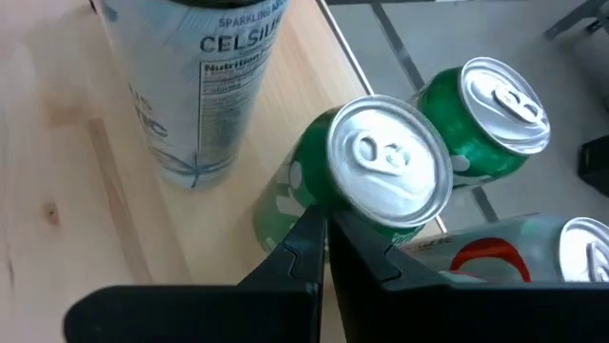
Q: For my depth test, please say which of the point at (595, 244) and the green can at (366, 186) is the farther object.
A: point at (595, 244)
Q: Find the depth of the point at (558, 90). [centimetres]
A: 199.0
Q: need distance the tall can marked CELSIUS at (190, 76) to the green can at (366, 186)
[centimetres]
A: 6.9
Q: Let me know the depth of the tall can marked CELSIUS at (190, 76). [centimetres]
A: 9.5
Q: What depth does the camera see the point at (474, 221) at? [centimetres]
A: 139.5
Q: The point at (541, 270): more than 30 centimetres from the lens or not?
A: No
